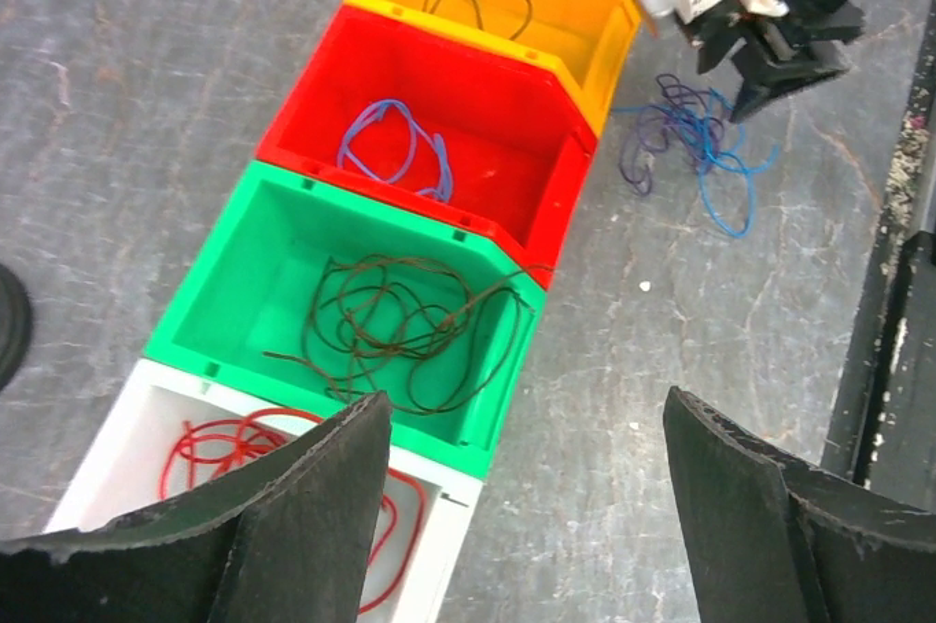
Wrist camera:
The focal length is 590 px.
As the crow flies, the red tray at <483, 99> to the green tray at <293, 222> is 15 cm.
End to end, the red tray at <483, 99> spans about 18 cm.
The green tray at <293, 222> lies at roughly 37 cm from the camera.
